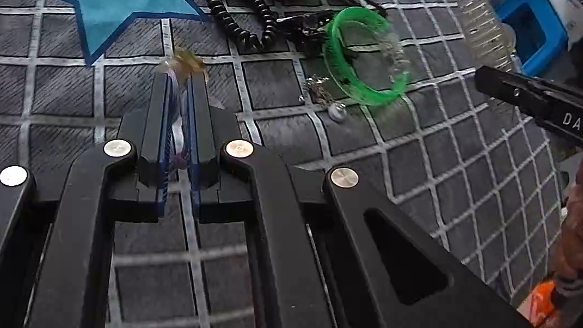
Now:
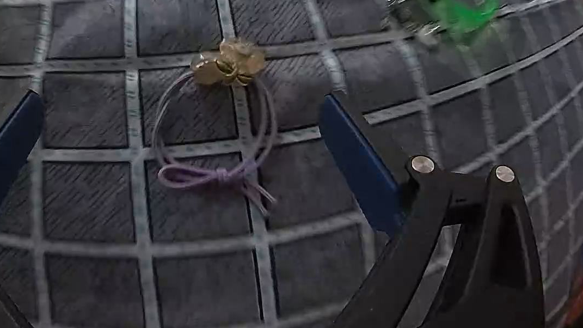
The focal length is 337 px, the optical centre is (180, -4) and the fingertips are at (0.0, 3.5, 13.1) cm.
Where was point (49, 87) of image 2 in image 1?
[34, 136]
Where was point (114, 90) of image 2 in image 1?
[86, 142]
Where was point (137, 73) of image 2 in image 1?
[104, 130]
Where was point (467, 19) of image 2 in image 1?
[374, 97]
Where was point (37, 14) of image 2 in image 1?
[23, 74]
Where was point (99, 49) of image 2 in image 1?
[75, 109]
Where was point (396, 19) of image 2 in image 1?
[311, 96]
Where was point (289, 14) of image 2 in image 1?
[223, 90]
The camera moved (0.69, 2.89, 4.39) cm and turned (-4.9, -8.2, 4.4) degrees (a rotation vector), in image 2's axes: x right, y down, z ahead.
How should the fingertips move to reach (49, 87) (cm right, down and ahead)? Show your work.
Same point in image 1: (34, 136)
Lens distortion: too large to triangulate
Depth by eye: about 14.0 cm
Right of the camera: about -5.9 cm
Down from the camera: about 4.1 cm
From the fingertips = (right, down, depth) - fingertips = (-5.9, 4.1, 14.0) - (0.0, 3.5, 13.1) = (-5.9, 0.6, 0.9) cm
Between the fingers? no
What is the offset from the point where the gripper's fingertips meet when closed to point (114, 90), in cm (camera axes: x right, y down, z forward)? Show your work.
Same point in image 1: (86, 142)
Lens distortion: too large to triangulate
Depth by eye: about 13.9 cm
Right of the camera = (x - centre x) * depth / focal length = (114 - 180) * 13.9 / 337 = -2.7 cm
Down from the camera = (y - centre y) * depth / focal length = (90 - (-4)) * 13.9 / 337 = 3.9 cm
From the fingertips = (right, down, depth) - fingertips = (-2.7, 3.9, 13.9) - (0.0, 3.5, 13.1) = (-2.7, 0.4, 0.8) cm
Between the fingers? maybe
